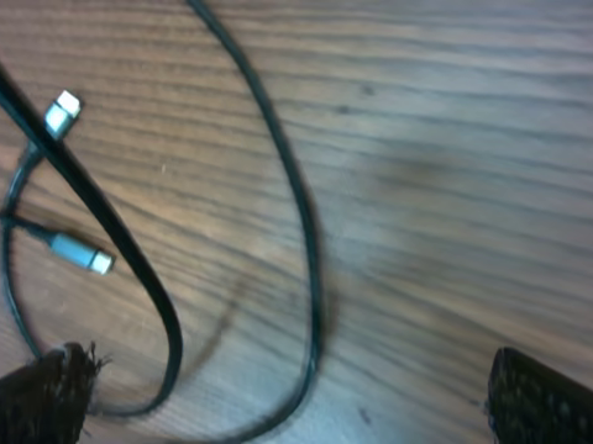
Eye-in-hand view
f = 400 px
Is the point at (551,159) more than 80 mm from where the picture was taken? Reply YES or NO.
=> YES
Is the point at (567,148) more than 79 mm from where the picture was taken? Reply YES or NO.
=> YES
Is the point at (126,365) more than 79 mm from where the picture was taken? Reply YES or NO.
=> YES
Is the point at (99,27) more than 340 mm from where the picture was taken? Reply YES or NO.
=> NO
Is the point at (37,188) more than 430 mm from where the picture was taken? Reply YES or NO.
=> NO
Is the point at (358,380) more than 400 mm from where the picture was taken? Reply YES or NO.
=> NO
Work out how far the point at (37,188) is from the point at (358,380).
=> approx. 176 mm
